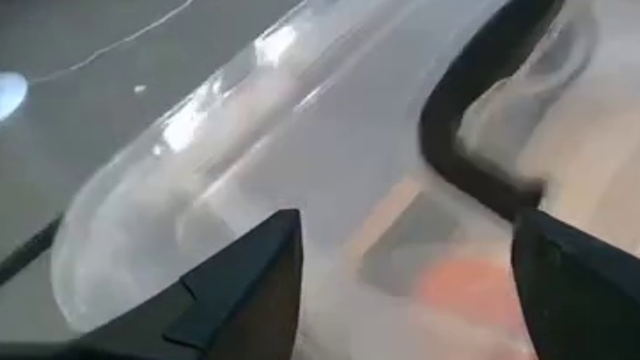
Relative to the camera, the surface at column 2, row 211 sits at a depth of 58.6 in.
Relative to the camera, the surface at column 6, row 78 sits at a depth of 72.0 in.
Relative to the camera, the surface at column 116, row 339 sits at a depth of 2.5 in.
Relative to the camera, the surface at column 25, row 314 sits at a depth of 49.1 in.
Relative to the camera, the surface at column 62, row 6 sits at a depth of 88.5 in.
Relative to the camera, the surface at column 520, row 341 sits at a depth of 10.0 in.
